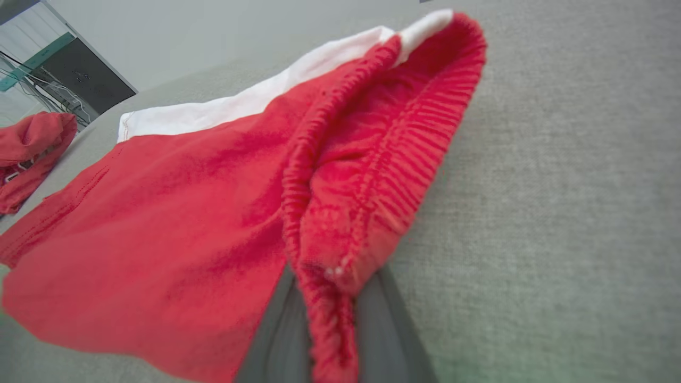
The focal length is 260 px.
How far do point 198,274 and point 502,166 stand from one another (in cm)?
13.3

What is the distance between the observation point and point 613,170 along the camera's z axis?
82 mm

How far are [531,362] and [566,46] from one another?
149 mm

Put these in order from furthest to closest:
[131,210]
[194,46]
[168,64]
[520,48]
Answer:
[168,64], [194,46], [131,210], [520,48]

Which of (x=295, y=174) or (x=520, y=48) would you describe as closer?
(x=295, y=174)

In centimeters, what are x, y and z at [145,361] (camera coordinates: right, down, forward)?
(-8.2, 7.4, 10.6)

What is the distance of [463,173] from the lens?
0.102 meters

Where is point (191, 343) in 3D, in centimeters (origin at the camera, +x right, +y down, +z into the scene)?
(-5.7, 6.1, 9.9)

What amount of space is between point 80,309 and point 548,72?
0.268 meters

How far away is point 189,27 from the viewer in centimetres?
65.1

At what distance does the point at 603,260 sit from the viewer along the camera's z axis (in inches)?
2.76

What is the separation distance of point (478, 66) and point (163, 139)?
0.720 feet

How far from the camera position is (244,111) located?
0.173 metres

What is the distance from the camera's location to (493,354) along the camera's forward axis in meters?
0.068

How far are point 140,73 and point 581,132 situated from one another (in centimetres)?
111.8

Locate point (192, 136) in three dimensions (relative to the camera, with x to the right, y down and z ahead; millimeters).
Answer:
(-103, -36, 182)

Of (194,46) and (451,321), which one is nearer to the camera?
(451,321)

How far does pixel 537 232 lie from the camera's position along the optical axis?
81 mm

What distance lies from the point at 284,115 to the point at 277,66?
14.6cm

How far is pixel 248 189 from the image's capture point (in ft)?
0.430

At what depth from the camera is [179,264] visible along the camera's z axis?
0.119 metres

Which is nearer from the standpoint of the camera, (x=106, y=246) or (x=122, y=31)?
(x=106, y=246)

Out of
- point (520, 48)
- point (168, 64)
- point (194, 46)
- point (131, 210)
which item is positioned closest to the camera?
point (520, 48)
